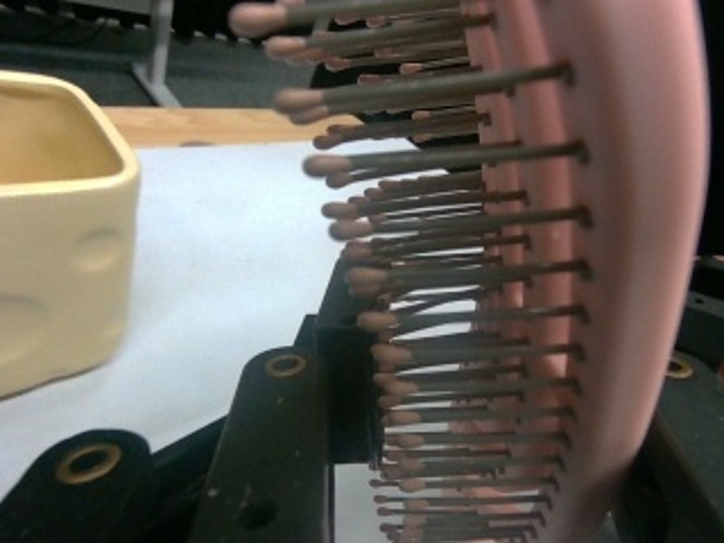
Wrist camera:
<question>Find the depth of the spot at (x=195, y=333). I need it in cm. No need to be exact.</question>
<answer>28</answer>
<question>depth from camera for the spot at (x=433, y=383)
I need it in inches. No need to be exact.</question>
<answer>3</answer>
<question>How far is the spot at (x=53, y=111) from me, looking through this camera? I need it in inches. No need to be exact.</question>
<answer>9</answer>
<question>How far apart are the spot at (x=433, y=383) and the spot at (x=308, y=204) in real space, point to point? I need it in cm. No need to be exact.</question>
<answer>36</answer>
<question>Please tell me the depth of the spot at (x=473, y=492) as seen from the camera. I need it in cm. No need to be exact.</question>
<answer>8</answer>
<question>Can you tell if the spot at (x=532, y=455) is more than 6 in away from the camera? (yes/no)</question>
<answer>No.</answer>
